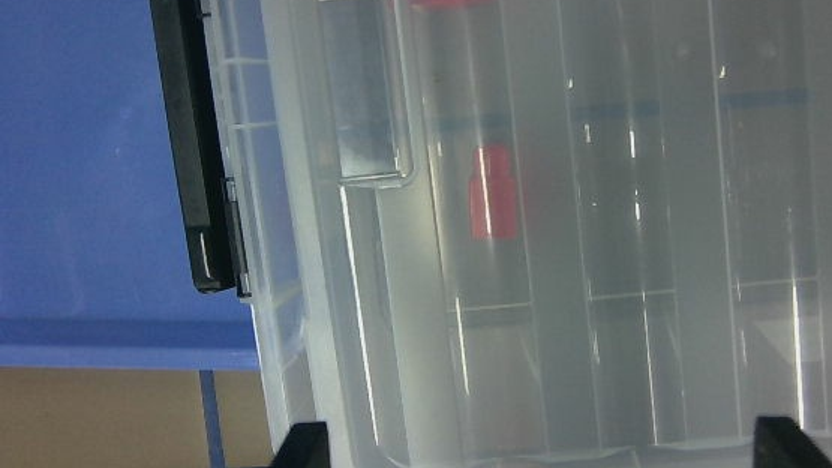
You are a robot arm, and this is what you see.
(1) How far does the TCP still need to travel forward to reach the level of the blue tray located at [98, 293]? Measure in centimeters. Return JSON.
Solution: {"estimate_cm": 31.6}
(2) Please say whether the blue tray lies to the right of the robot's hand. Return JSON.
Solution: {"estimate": false}
